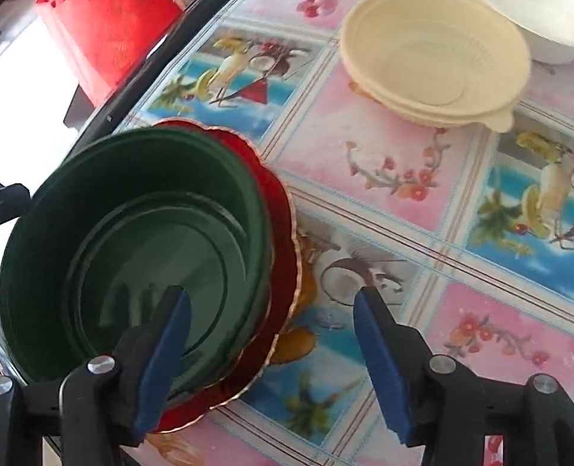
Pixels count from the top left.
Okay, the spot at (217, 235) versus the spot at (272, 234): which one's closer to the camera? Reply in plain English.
Going with the spot at (272, 234).
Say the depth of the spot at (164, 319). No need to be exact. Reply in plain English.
Approximately 0.10 m.
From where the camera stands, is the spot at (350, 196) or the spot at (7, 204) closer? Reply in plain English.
Pretty sure it's the spot at (7, 204).
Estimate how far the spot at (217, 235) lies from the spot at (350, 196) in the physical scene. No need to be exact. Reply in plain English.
Straight line: 0.09 m.
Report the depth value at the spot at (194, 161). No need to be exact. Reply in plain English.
That's 0.21 m.
